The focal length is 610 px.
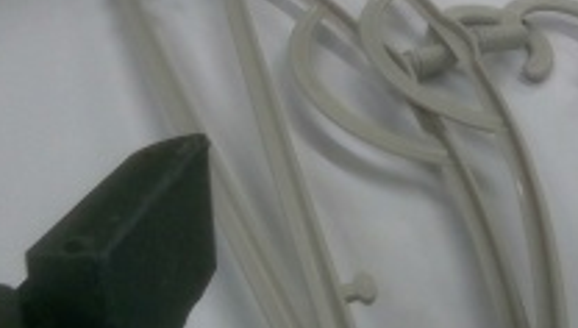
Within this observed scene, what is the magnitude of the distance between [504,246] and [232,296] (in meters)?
0.101

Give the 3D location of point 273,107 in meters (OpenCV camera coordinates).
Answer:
(-0.006, -0.026, 0.275)

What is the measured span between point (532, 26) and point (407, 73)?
0.088 metres

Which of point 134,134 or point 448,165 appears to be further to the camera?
point 134,134

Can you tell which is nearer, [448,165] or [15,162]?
[448,165]

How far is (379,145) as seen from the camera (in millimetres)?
243

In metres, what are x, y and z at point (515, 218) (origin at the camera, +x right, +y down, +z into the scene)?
(0.090, 0.022, 0.231)

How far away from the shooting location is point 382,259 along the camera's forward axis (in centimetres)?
22.5

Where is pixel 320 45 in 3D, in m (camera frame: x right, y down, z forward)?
(0.017, -0.060, 0.305)

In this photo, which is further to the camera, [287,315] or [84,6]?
[84,6]

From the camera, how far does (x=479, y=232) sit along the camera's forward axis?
0.223 m

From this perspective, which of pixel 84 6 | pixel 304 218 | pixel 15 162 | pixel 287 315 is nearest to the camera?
pixel 287 315

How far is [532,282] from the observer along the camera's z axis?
0.212 metres

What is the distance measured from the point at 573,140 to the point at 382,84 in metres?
0.091

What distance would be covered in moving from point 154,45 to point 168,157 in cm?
22.8

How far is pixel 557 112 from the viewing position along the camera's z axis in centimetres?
26.5

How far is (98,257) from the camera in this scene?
0.226ft

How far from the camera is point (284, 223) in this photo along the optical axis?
23.7cm

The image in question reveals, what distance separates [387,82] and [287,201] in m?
0.067

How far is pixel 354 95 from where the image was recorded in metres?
0.281

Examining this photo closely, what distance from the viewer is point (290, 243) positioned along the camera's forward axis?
9.16 inches

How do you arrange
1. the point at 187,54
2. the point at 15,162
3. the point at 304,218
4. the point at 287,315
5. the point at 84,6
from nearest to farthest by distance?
the point at 287,315
the point at 304,218
the point at 15,162
the point at 187,54
the point at 84,6

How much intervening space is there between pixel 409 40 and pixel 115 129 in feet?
0.486
